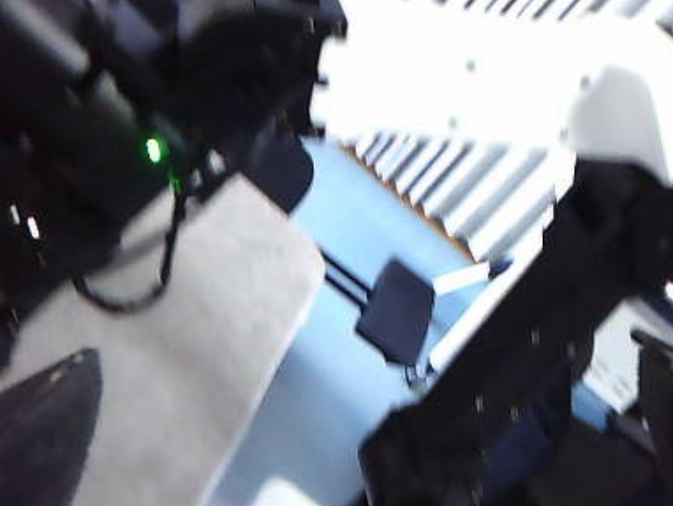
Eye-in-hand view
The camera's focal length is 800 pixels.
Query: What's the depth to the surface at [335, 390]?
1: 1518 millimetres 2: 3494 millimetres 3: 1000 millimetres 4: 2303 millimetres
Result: 4
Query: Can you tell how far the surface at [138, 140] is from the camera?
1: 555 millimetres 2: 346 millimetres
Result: 2
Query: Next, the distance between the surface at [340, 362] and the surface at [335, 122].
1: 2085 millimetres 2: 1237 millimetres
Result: 1
